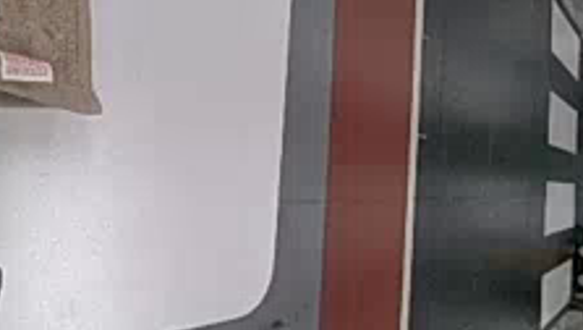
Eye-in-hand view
1. Tell me the distance between the camera and the spot at <349, 216>.
Along the camera's viewing axis, the spot at <349, 216> is 242 cm out.
2. Need the closer of the spot at <79, 260> and the spot at <367, 150> to the camera.
From the camera's viewpoint, the closer of the spot at <79, 260> and the spot at <367, 150> is the spot at <79, 260>.
3. Who's farther from the camera here, the spot at <58, 100> or the spot at <375, 79>?
Between the spot at <58, 100> and the spot at <375, 79>, the greater distance from the camera belongs to the spot at <375, 79>.
4. Report the depth value at the spot at <1, 326>.
The camera is separated from the spot at <1, 326> by 26 cm.
5. Distance between the spot at <375, 79> and the spot at <367, 150> please
From the spot at <375, 79> to the spot at <367, 150> it is 32 cm.
6. Checking: how far is the spot at <398, 106> from my camera right now?
The depth of the spot at <398, 106> is 284 cm.
